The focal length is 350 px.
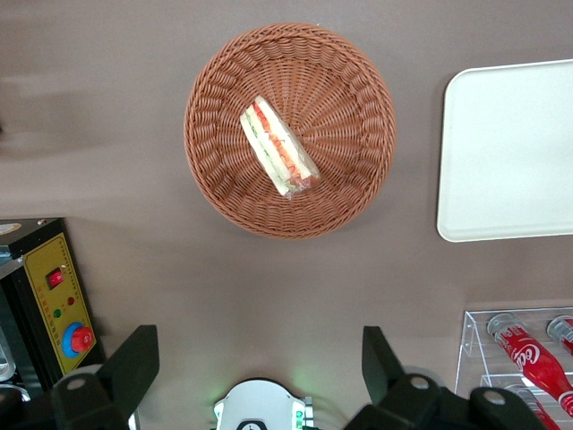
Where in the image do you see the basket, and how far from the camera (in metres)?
(354, 183), 0.526 metres

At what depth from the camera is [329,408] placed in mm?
721

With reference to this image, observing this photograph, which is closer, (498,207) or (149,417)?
(498,207)

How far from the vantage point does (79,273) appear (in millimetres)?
626

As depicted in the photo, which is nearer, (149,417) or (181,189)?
(181,189)

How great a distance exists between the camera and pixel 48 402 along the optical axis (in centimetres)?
10.0

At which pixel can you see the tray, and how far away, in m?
[506, 152], 0.529 m

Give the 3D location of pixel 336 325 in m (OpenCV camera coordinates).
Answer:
(0.088, 0.198, 0.650)

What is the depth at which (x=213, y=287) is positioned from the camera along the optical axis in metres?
0.63

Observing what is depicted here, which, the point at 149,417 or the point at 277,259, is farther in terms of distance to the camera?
the point at 149,417

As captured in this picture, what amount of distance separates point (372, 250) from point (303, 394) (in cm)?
34.8

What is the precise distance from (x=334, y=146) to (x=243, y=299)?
12.55 inches

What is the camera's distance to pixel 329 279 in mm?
616

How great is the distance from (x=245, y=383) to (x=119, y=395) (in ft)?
2.04

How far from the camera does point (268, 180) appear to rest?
0.54m

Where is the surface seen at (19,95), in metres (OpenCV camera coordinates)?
(-0.407, -0.188, 0.522)

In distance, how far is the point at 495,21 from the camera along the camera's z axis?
1.543 feet

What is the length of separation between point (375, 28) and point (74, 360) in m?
0.71

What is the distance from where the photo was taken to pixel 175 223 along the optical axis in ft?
1.93
